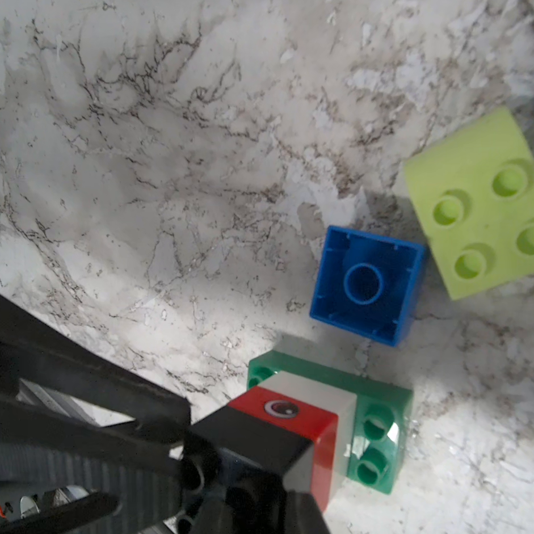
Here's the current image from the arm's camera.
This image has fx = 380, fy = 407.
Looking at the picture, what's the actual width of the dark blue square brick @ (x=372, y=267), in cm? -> Around 3.3 centimeters, I'd say.
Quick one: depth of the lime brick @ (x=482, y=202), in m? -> Depth: 0.110 meters.
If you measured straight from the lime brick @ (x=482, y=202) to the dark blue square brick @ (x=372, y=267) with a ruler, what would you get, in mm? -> 35 millimeters or so.
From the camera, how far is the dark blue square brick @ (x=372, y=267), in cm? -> It's roughly 12.8 centimeters from the lens.
